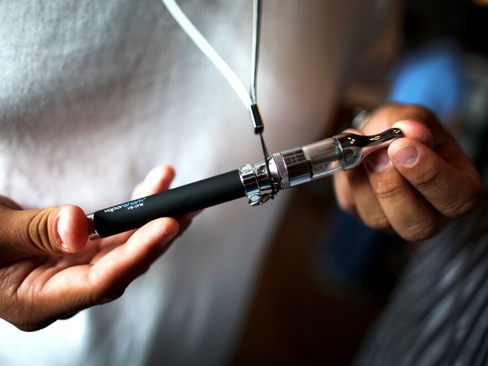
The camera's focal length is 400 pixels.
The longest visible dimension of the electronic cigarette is 13.9 cm.
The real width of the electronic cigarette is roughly 1.5 cm.
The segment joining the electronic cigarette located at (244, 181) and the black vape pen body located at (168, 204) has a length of 3.4 cm.
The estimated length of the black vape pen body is 6.6 cm.
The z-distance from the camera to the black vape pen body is 17.2 cm.
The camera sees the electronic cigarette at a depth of 17.3 cm.
